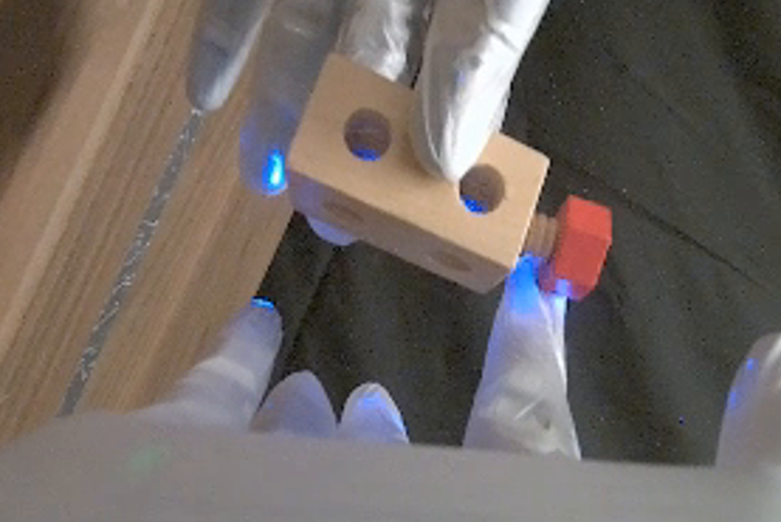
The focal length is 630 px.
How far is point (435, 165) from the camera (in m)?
0.156
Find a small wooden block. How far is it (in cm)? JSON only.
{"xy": [382, 198], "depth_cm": 15.5}
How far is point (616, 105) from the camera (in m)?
0.666
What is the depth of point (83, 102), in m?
0.271
